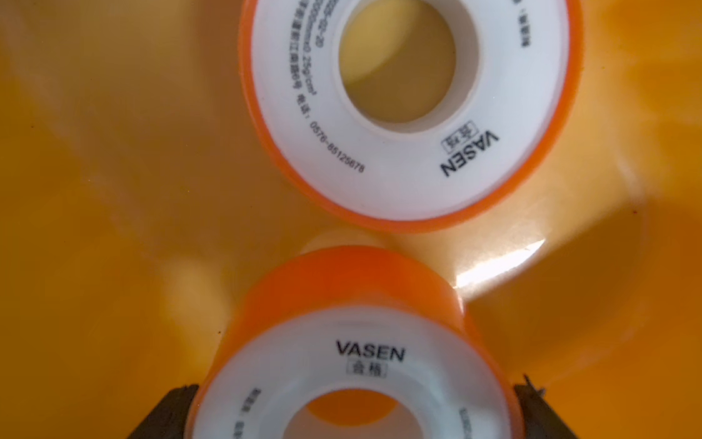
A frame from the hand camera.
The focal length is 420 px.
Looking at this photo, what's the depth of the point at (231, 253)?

That's 12.1 cm.

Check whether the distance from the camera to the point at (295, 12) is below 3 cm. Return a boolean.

false

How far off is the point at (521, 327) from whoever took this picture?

It's 12.6 cm away.

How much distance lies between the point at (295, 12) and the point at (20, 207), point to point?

Around 7.5 cm, point to point.

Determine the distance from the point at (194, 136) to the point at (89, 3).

Approximately 4.0 cm.

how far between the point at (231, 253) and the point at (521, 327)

That's roughly 8.6 cm.

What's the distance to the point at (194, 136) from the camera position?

The camera is 11.1 cm from the point at (194, 136).

